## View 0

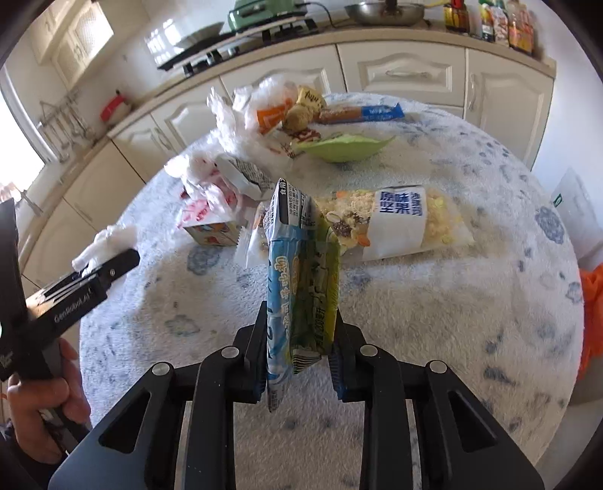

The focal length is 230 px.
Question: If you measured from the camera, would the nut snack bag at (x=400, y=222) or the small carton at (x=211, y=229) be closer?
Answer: the nut snack bag

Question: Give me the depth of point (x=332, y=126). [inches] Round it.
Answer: That's 10 inches.

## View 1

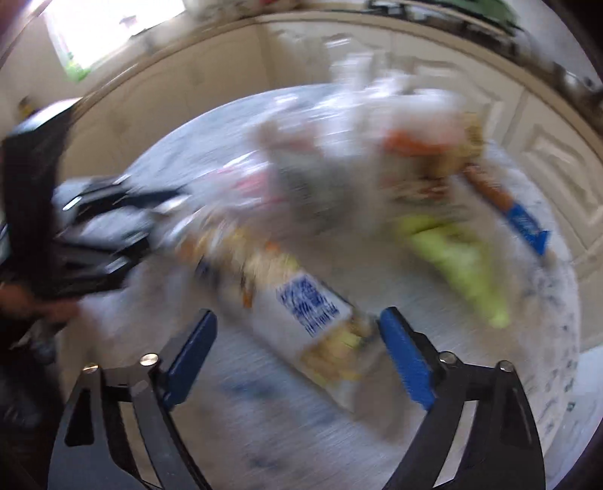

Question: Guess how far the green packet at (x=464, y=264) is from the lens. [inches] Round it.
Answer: The camera is 4 inches from the green packet at (x=464, y=264).

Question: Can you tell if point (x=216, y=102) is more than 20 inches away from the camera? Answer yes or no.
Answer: Yes.

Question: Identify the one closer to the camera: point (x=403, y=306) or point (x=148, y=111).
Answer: Point (x=403, y=306) is closest.

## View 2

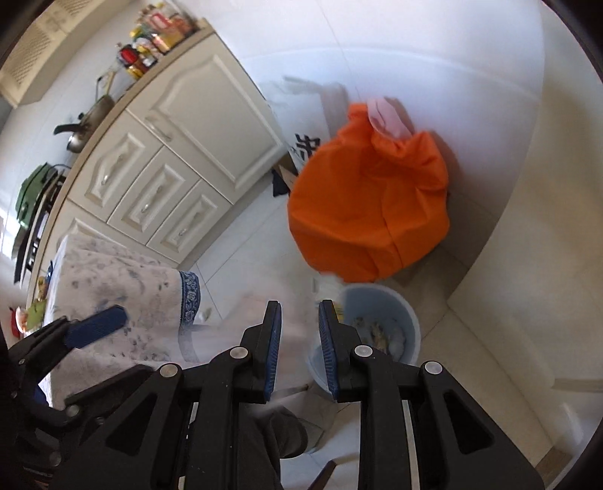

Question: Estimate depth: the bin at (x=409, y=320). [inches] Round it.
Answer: Approximately 16 inches.

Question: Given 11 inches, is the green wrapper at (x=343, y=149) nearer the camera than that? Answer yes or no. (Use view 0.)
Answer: Yes.

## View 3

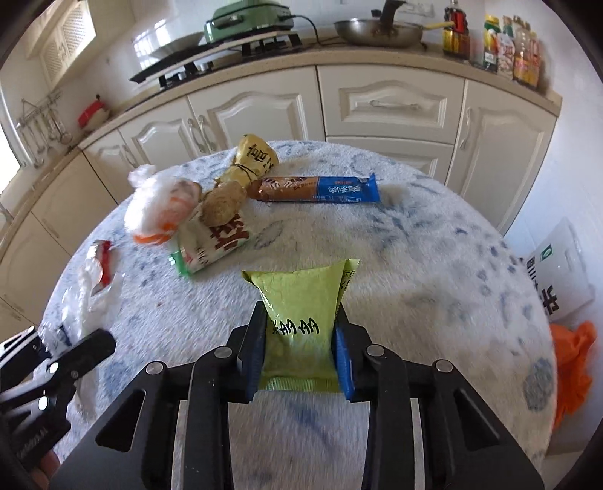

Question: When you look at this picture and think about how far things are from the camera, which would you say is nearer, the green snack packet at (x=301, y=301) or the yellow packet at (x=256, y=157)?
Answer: The green snack packet.

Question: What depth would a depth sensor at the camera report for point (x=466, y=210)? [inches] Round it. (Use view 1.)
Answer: Somewhere near 5 inches.

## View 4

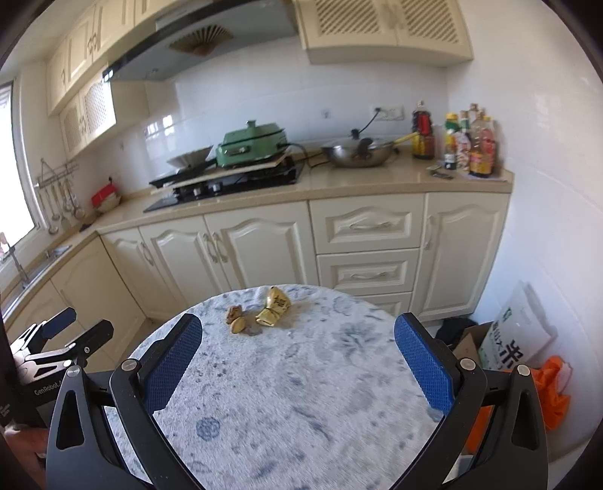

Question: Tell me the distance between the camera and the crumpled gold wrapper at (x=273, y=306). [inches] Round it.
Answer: About 15 inches.

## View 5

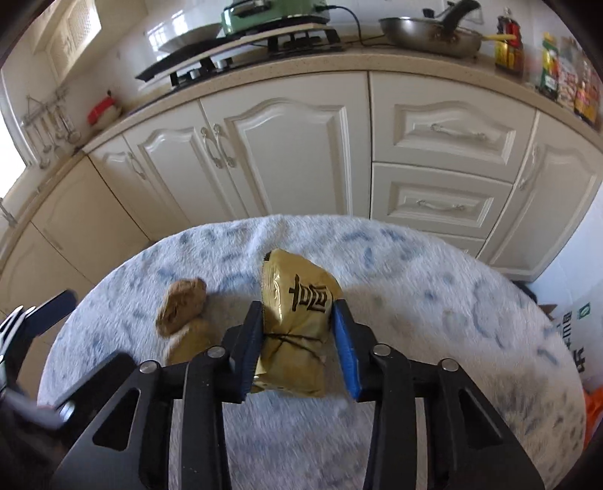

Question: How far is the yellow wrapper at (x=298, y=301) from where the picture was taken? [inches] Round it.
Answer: Around 4 inches.

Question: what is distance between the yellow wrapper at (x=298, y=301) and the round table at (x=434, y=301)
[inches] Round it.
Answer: Close to 3 inches.

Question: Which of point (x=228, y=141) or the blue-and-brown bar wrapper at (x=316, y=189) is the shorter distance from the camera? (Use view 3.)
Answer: The blue-and-brown bar wrapper at (x=316, y=189) is in front.

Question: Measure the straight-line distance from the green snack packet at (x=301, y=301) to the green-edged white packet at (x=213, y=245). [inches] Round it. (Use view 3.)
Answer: About 4 inches apart.

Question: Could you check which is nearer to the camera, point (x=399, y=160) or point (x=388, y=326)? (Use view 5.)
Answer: Point (x=388, y=326) is in front.

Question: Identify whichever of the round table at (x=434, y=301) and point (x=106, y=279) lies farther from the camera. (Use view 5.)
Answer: Point (x=106, y=279) is the farther one.

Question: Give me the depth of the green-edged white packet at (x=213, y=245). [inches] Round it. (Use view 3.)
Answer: It's 7 inches away.

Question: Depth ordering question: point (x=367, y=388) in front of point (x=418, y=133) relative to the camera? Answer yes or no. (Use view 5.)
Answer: Yes.

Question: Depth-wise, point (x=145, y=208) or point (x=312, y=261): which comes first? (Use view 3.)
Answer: Point (x=145, y=208) is nearer the lens.

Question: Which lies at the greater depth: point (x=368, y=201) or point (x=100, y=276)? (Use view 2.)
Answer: Point (x=368, y=201) sits farther back.

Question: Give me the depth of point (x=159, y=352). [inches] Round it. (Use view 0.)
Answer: Somewhere near 6 inches.

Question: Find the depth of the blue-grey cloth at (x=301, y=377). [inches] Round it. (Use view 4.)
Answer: It's about 11 inches away.

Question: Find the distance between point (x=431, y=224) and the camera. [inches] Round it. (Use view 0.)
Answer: 5 inches.

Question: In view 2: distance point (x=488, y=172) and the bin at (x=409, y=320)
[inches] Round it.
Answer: I get 13 inches.

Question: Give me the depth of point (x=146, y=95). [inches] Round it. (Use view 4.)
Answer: Estimated at 41 inches.

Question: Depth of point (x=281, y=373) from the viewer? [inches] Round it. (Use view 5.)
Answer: Roughly 4 inches from the viewpoint.

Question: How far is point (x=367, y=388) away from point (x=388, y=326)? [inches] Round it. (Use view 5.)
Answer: I'd say 2 inches.

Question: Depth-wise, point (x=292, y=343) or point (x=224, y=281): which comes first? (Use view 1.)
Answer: It looks like point (x=292, y=343) is nearer.

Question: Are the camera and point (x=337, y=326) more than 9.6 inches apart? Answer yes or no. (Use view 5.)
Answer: No.

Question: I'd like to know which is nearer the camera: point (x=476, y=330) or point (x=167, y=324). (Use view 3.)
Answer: Point (x=476, y=330) is the nearer one.

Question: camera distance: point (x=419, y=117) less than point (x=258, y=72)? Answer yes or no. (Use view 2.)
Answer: Yes.

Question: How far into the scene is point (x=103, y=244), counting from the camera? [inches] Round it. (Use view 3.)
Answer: Estimated at 8 inches.

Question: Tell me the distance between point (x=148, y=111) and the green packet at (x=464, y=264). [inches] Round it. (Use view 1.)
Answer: Around 47 inches, point to point.

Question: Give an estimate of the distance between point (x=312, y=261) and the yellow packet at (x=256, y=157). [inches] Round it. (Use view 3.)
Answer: Best guess: 5 inches.

